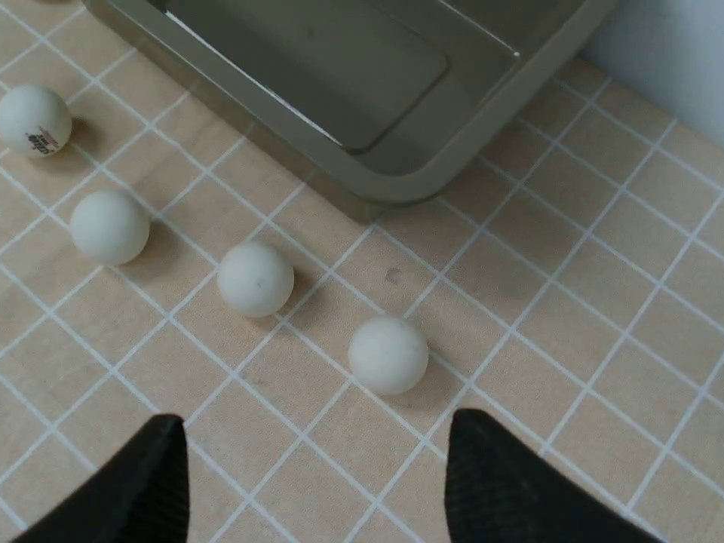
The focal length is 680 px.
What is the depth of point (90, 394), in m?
0.351
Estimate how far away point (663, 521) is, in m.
0.343
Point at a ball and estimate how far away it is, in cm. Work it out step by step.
Pixel: (35, 121)
Edge pixels: (24, 155), (41, 87)
Span in the image = sqrt((41 - 24)^2 + (155 - 87)^2) = 70 px
Physical span ≈ 3.9 cm
Depth = focal length * physical span / span in the image = 680 * 3.9 / 70 = 37.9 cm
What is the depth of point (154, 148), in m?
0.410
